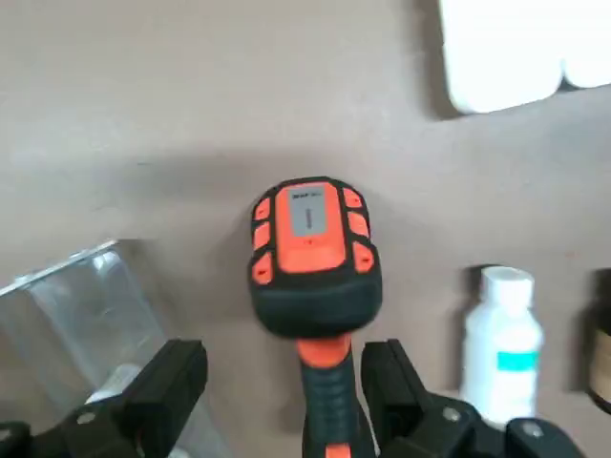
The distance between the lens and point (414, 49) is 8.7 inches.
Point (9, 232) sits 10.0 inches from the camera.
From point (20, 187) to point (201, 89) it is 5.6 inches.
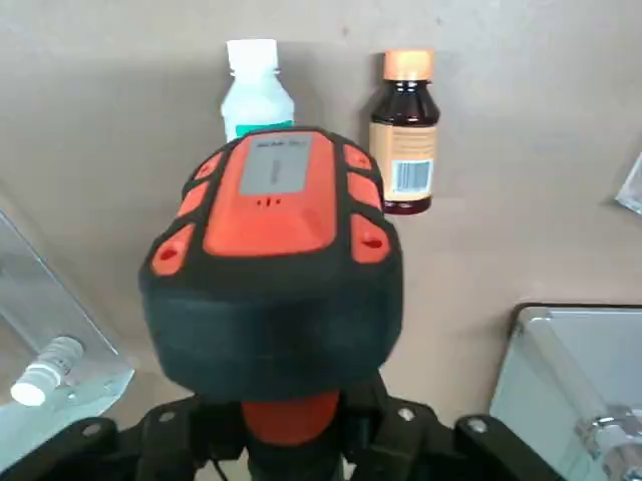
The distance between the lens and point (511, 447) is 3.5 inches.
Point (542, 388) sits 11.7 inches from the camera.
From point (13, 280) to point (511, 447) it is 15.9 inches.
